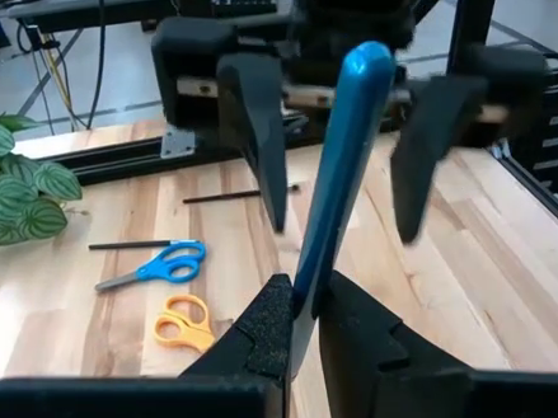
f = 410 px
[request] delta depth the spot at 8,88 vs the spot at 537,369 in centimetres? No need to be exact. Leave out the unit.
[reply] 296
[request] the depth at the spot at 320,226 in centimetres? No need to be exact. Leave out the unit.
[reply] 8
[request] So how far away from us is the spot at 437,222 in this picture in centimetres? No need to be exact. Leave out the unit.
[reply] 47
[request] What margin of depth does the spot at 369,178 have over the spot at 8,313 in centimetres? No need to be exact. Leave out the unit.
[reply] 12
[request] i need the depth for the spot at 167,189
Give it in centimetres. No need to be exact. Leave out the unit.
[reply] 56
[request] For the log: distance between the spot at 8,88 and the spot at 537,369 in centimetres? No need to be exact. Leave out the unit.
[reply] 399
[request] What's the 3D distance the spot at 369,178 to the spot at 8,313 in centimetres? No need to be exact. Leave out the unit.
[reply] 45
